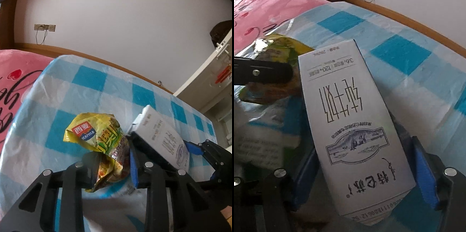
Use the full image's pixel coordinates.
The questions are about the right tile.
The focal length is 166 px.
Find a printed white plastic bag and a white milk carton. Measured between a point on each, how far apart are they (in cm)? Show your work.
Printed white plastic bag: pixel (264, 143), depth ≈ 9.7 cm
White milk carton: pixel (350, 125), depth ≈ 10.4 cm
Offset across the image ≈ 6.3 cm
Depth offset = 10.4 - 9.7 = 0.7 cm
Total distance = √(offset across the image² + depth offset²) = √(6.3² + 0.7²) = 6.3 cm
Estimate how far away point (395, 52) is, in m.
0.190
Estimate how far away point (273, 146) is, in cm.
10.0
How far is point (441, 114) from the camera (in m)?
0.142
